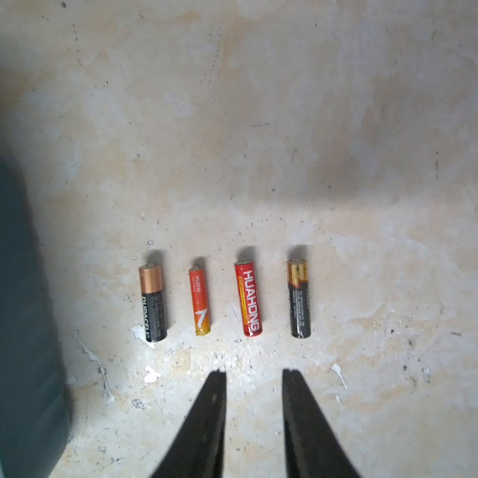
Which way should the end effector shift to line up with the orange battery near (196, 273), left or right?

left

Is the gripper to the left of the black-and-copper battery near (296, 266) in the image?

yes

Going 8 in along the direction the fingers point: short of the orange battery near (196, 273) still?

no

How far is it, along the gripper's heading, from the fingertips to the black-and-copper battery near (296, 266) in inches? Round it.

3 in

